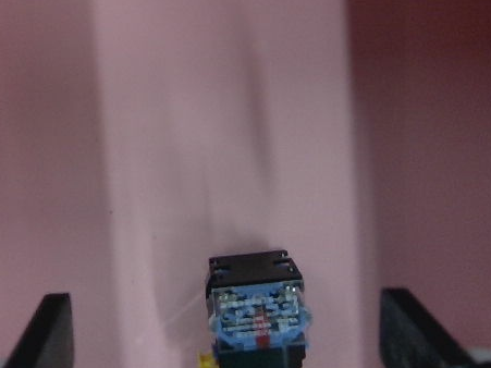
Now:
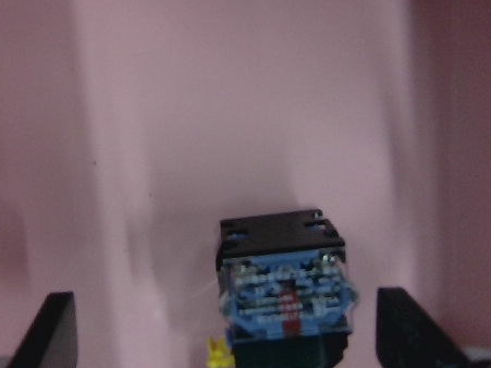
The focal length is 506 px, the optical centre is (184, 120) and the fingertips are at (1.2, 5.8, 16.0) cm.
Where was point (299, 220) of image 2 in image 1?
[270, 259]
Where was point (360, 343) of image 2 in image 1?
[316, 354]
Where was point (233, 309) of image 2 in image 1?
[218, 327]
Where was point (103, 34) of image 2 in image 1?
[122, 109]
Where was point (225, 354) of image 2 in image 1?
[212, 364]
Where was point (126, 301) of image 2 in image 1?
[132, 324]
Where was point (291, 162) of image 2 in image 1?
[263, 214]
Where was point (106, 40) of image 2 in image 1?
[123, 114]
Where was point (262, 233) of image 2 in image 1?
[241, 269]
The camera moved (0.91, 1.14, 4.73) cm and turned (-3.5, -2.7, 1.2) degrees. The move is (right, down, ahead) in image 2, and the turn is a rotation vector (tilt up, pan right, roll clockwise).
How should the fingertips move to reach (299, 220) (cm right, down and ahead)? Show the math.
Same point in image 1: (270, 259)
Lens distortion: small
Corrected for the turn = (270, 259) rotated by (3.5, 2.7, -1.2) degrees = (296, 225)
Disparity in y = 225 − 220 = 5 px, too small to triangulate
Estimated depth ≈ 15.0 cm
Right of the camera = (x − centre x) × depth ÷ focal length = (299 − 184) × 15.0 ÷ 506 = 3.4 cm
Down from the camera = (y − centre y) × depth ÷ focal length = (220 − 120) × 15.0 ÷ 506 = 3.0 cm
Offset = (right, down, depth) − fingertips = (3.4, 3.0, 15.0) − (1.2, 5.8, 16.0) = (2.2, -2.8, -1.0) cm
Would closing now pinch that exact spot? no
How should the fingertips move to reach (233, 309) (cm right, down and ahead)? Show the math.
Same point in image 1: (218, 327)
Lens distortion: small
Corrected for the turn = (218, 327) rotated by (3.5, 2.7, -1.2) degrees = (245, 292)
Disparity in y = 292 − 309 = -17 px
Pixels from centre = 292 − 120 = 172 px
Depth = (focal length × move down − pixels from centre × move ahead) ÷ disparity = (506 × 1.14 − 172 × 4.73) ÷ (-17) = (576.84 − 813.56) ÷ (-17) = -236.72 ÷ (-17) = 13.9 cm
Right of the camera = (x − centre x) × depth ÷ focal length = (233 − 184) × 13.9 ÷ 506 = 1.3 cm
Down from the camera = (y − centre y) × depth ÷ focal length = (309 − 120) × 13.9 ÷ 506 = 5.2 cm
Offset = (right, down, depth) − fingertips = (1.3, 5.2, 13.9) − (1.2, 5.8, 16.0) = (0.1, -0.6, -2.1) cm
Would closing now pinch that exact spot? yes
